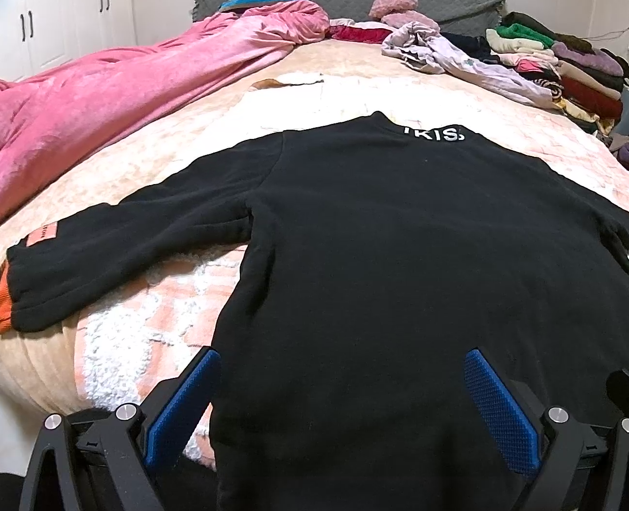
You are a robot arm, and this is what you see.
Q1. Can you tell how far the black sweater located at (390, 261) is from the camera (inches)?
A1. 8.0 inches

